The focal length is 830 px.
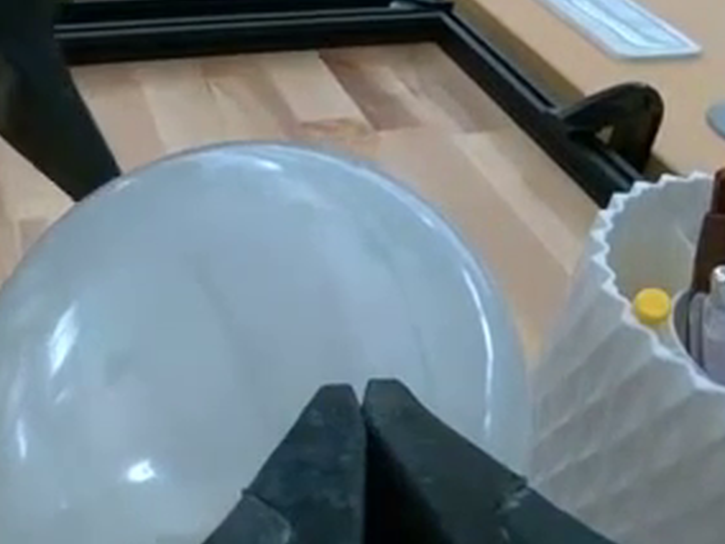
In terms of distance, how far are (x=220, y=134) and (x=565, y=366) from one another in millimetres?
304

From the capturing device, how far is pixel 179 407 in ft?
0.420

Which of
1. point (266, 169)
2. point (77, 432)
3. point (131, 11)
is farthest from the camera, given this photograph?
point (131, 11)

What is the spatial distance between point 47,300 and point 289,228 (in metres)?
0.044

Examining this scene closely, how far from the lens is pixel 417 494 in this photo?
73mm

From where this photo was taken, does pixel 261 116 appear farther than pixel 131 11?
No

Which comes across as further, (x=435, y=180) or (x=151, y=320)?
(x=435, y=180)

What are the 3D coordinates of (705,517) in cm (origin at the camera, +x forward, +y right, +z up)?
(21.5, 8.6, -6.2)

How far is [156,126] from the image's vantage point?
1.601 ft

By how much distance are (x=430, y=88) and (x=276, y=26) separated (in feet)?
0.379

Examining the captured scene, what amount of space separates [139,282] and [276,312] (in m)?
0.025

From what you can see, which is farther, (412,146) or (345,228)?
(412,146)

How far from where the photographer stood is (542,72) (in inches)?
25.36

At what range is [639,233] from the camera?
0.266 m

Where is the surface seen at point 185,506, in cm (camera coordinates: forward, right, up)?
(12.2, -2.7, -3.6)

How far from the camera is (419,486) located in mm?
74

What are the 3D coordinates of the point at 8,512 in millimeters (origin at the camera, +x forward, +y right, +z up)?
(126, -57, -39)

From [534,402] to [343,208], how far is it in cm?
14.6

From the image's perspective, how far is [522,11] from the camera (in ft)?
2.346

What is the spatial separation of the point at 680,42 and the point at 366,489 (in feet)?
2.287

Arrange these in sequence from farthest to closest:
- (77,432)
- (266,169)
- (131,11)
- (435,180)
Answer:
(131,11) > (435,180) > (266,169) > (77,432)

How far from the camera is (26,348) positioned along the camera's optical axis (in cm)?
13.5

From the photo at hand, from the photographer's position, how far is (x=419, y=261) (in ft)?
0.468
